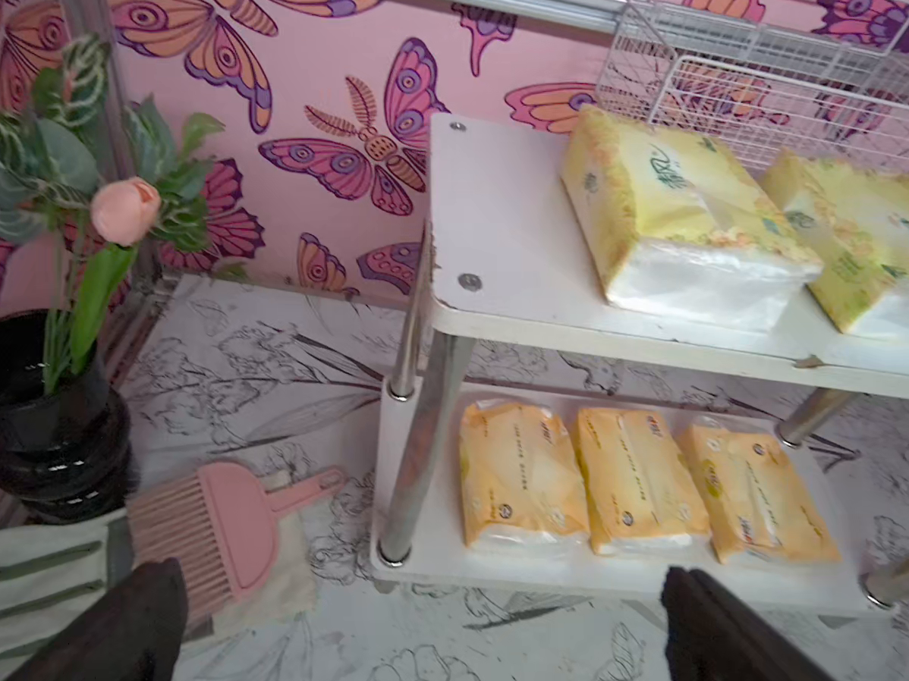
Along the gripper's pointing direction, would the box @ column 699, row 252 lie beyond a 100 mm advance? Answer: Yes.
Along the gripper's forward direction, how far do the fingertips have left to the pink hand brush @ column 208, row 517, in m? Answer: 0.273 m.
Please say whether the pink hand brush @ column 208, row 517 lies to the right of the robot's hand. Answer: No.
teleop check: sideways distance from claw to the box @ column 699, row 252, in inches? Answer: 4.8 in to the right.
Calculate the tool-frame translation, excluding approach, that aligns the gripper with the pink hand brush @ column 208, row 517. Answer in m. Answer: 0.198 m to the left and 0.285 m down.
